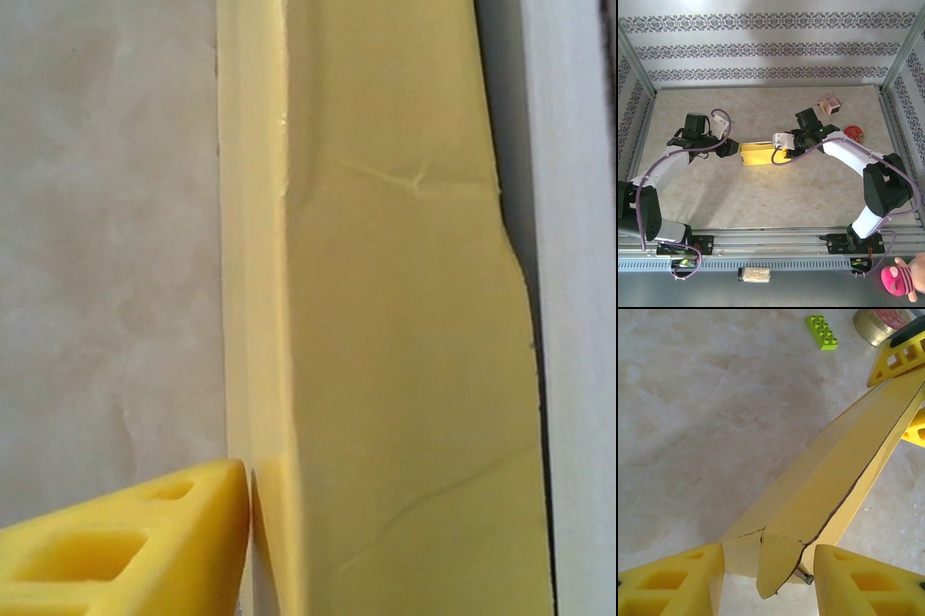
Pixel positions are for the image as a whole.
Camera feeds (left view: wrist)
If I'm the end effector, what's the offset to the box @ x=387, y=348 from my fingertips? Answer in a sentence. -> Go 0.1 cm to the left, 3.6 cm up and 1.5 cm back.
